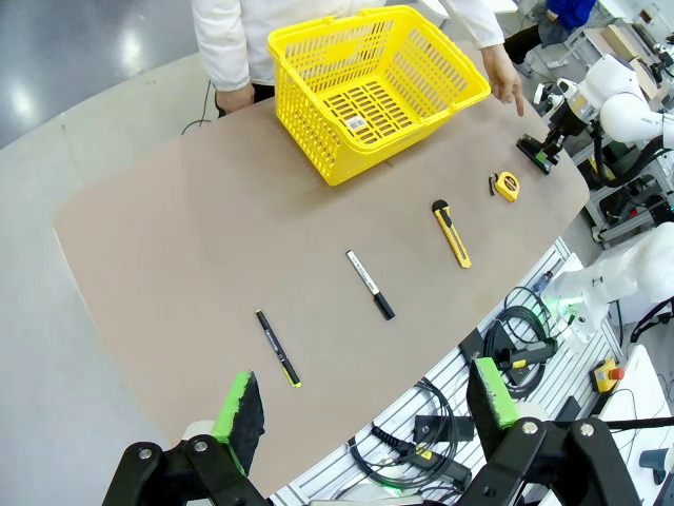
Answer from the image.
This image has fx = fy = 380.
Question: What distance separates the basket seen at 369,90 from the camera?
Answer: around 77.9 cm

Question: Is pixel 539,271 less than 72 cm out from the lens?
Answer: no

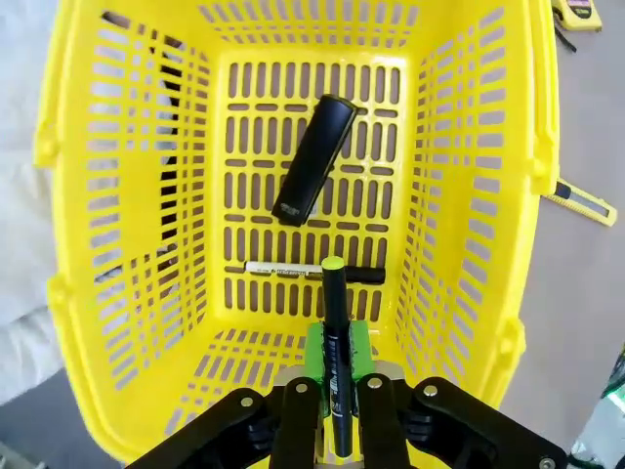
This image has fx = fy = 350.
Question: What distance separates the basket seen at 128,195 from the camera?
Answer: around 21.8 cm

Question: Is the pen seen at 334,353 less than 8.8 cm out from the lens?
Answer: no

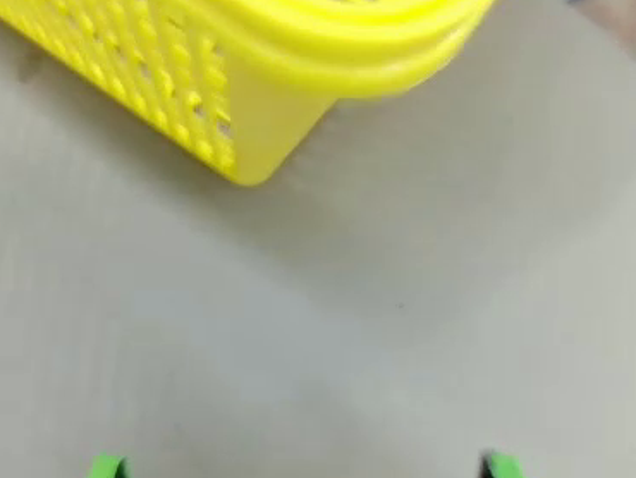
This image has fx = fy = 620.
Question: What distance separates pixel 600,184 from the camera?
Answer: around 32.2 cm

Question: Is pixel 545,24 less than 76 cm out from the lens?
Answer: yes

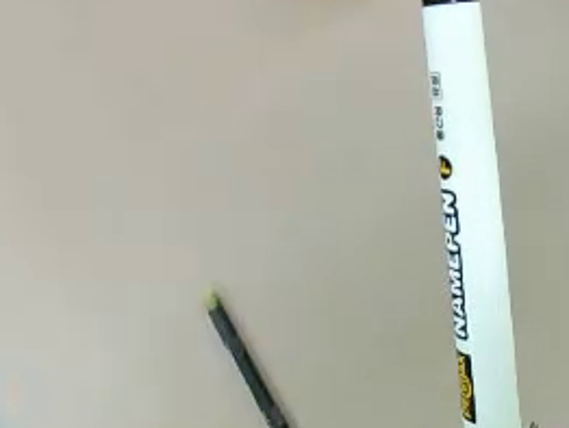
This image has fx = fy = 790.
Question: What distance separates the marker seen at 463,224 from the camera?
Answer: around 12.7 cm

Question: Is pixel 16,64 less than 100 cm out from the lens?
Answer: yes

